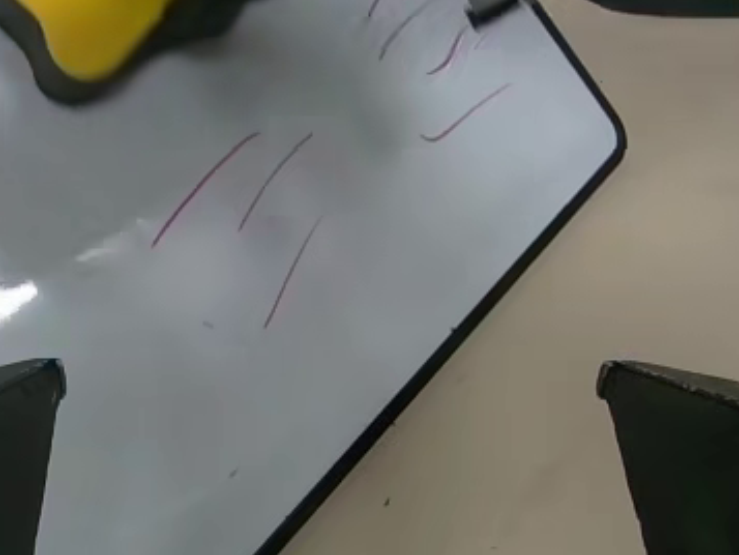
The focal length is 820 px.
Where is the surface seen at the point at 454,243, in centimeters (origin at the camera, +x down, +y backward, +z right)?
(-1.1, -28.6, 2.8)

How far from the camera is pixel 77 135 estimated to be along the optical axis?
0.21 metres

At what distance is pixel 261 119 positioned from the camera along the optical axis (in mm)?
250

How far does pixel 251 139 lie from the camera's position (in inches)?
9.69

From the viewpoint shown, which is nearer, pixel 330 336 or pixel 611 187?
pixel 330 336

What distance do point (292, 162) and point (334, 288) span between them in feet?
0.14

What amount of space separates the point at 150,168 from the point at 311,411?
0.08 m

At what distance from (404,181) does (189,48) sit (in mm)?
84

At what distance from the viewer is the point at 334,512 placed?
0.23 m

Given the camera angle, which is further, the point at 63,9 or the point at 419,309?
the point at 419,309

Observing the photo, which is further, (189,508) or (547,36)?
(547,36)

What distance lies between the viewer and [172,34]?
0.22 meters

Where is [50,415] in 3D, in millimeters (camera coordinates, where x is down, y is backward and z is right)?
(17, -96, -39)

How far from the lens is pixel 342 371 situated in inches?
9.79

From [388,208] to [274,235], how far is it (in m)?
0.04

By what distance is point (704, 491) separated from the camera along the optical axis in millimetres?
85

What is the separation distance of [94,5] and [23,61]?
0.98 inches

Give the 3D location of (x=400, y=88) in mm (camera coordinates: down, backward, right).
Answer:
(-64, -286, 10)

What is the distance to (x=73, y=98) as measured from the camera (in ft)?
0.69

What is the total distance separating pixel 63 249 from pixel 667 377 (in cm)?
15.7

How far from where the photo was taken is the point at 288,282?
0.24 m
